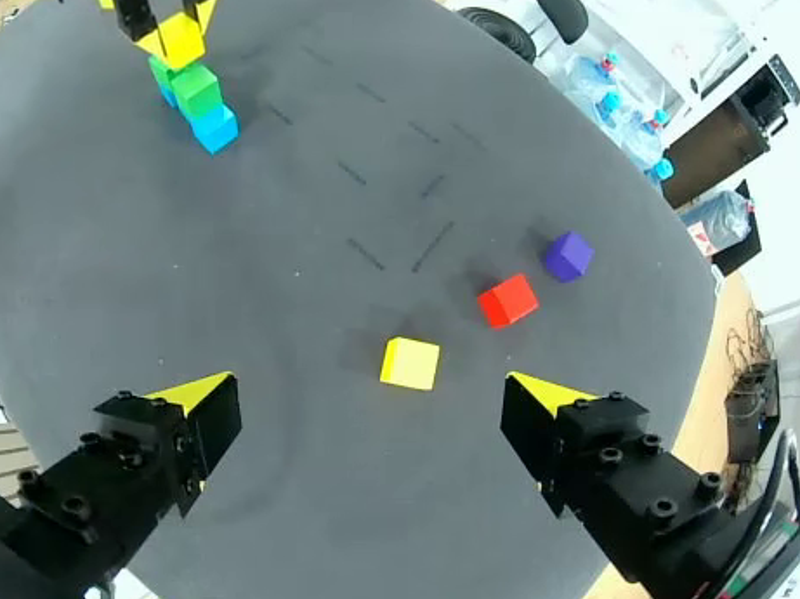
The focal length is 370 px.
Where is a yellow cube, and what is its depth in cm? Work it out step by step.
Pixel: (410, 365)
Edge pixels: (405, 387), (415, 341)
Size in pixels = √((415 − 405)² + (387 − 341)²) = 47 px
Actual size ≈ 3.1 cm
Distance from the camera = focal length × actual size / size in pixels = 370 × 3.1 / 47 = 24.4 cm
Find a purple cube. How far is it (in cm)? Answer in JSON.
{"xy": [568, 257], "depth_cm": 28.2}
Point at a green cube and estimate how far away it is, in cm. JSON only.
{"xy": [196, 92], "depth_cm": 23.4}
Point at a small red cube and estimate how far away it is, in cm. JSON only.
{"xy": [505, 304], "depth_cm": 25.7}
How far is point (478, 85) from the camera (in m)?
0.37
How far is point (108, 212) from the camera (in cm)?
24.8
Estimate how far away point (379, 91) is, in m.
0.34
